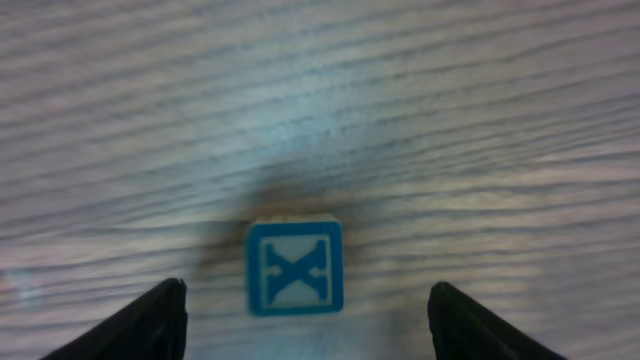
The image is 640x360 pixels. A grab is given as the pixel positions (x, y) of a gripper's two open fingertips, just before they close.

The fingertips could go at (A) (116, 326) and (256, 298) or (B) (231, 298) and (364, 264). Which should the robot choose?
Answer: B

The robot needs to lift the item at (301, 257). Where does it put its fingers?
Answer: [[223, 256], [361, 251]]

